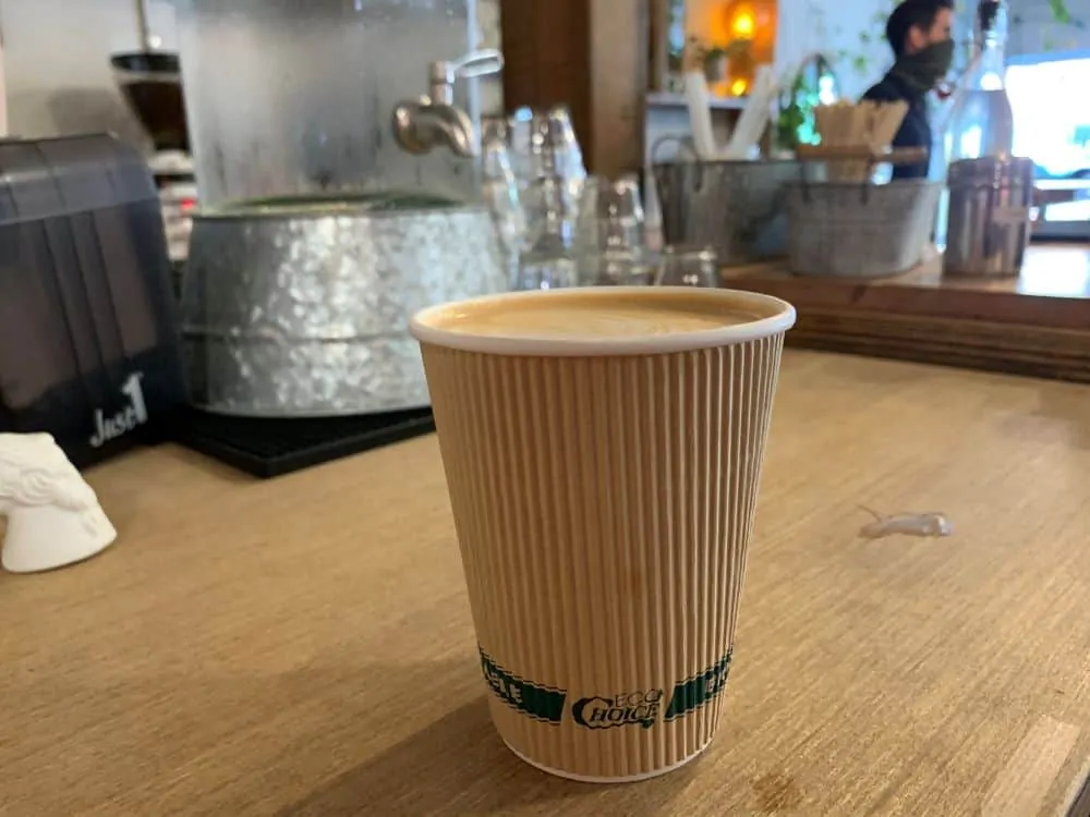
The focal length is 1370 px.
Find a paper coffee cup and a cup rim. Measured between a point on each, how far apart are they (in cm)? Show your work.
Paper coffee cup: pixel (604, 514), depth: about 31.7 cm
Cup rim: pixel (608, 345), depth: about 30.4 cm
Difference in the image plane: about 3.9 cm
Depth difference = 31.7 - 30.4 = 1.3 cm
Straight-line distance = sqrt(difference in the image plane^2 + depth difference^2) = sqrt(3.9^2 + 1.3^2) = 4.1 cm
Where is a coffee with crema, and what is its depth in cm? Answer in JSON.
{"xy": [594, 316], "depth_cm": 34.6}
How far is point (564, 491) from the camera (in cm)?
31.6
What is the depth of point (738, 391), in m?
0.318
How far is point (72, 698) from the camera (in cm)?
37.6
